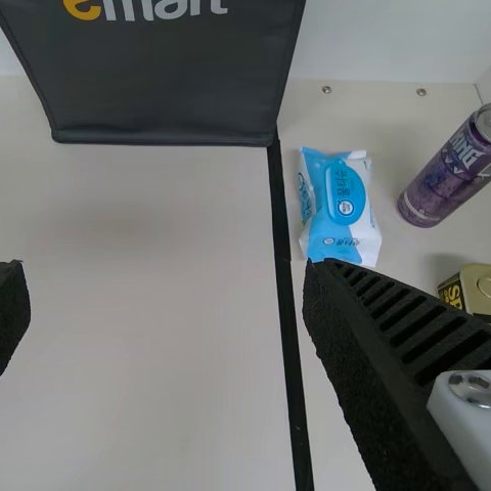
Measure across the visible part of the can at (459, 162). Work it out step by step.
Actual span ≈ 5.8 cm
Edge pixels: (445, 144), (481, 188)
Apparent span = sqrt((481 - 445)^2 + (188 - 144)^2) = 57 px
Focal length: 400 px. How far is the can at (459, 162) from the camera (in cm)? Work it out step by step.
Depth = focal length * actual span / apparent span = 400 * 5.8 / 57 = 40.7 cm
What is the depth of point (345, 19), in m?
0.520
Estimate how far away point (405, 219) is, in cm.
49.9
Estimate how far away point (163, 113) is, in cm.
49.8
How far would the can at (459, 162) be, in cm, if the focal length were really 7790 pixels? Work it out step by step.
Depth = focal length * actual span / apparent span = 7790 * 5.8 / 57 = 792.7 cm
